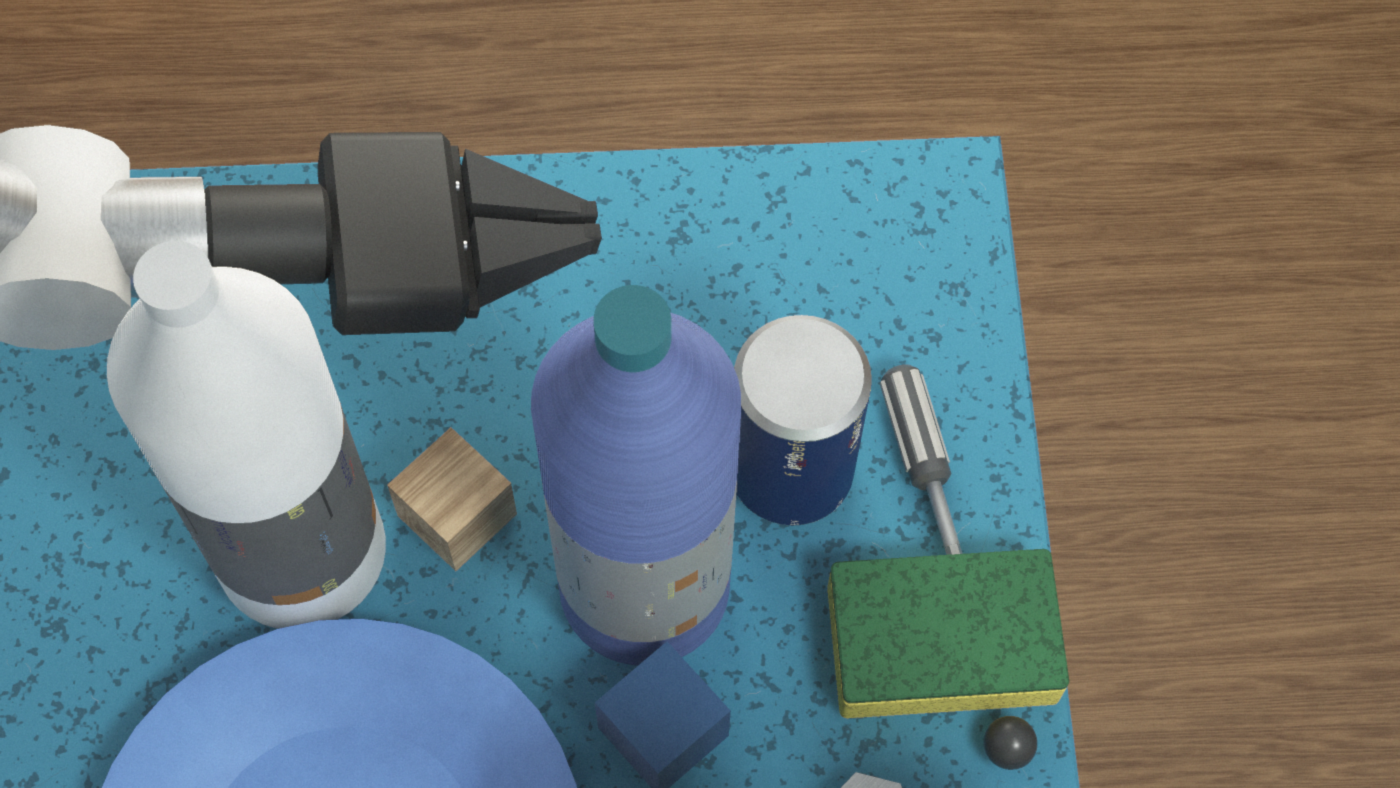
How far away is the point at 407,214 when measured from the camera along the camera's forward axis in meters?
1.048

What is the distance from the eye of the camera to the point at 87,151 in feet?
3.304

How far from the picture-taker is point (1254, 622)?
1966 millimetres

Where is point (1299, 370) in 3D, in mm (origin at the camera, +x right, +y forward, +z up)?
(570, 2068, 22)

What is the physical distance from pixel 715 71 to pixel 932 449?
113.3cm

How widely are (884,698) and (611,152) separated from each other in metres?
0.356

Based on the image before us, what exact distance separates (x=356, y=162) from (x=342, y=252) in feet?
0.169

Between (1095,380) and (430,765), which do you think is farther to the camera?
(1095,380)

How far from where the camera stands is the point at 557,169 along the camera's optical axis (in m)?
1.218

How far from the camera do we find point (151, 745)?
1.065 metres

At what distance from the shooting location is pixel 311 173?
1.216 m

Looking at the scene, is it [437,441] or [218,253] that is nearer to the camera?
[218,253]

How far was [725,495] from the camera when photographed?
0.946 m

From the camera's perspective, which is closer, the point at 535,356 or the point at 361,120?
the point at 535,356

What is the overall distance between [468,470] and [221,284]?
0.254 m

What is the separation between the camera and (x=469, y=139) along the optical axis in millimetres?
2164

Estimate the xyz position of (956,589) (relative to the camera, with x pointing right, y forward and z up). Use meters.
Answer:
(0.128, 1.084, -0.097)
